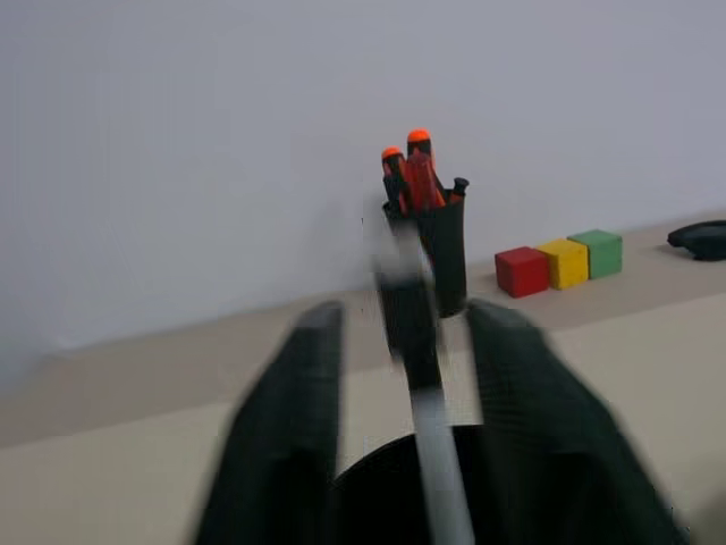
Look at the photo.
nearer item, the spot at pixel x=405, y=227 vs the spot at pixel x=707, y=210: spot at pixel x=405, y=227
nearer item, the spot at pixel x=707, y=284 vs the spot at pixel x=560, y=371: spot at pixel x=560, y=371
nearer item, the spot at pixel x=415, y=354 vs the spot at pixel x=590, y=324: spot at pixel x=415, y=354
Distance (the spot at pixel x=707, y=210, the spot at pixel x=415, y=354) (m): 0.65
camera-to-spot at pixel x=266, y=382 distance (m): 0.07
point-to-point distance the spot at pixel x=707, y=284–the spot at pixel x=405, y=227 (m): 0.29
